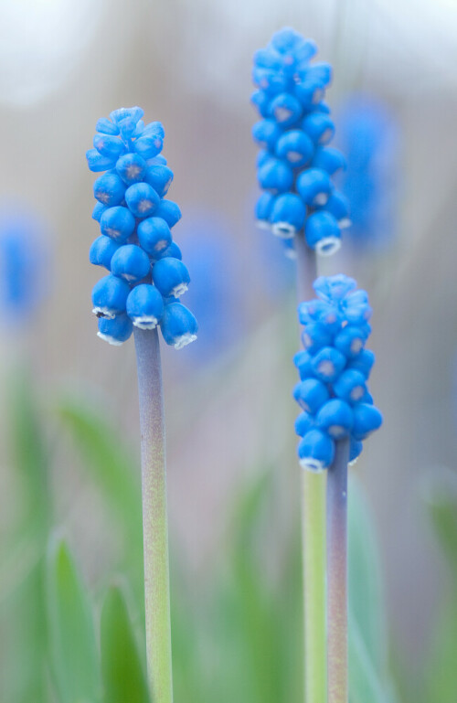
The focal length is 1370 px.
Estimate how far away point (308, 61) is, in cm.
19.2
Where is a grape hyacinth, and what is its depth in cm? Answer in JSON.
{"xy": [137, 233], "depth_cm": 15.2}
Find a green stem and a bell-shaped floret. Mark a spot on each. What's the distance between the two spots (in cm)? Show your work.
Green stem: at (154, 515), depth ≈ 15.1 cm
Bell-shaped floret: at (145, 306), depth ≈ 14.6 cm
Difference in the image plane ≈ 2.3 cm
Depth difference = 15.1 - 14.6 = 0.5 cm
Straight-line distance = sqrt(difference in the image plane^2 + depth difference^2) = sqrt(2.3^2 + 0.5^2) = 2.4 cm
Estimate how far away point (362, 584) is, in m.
0.225
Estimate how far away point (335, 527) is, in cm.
15.6
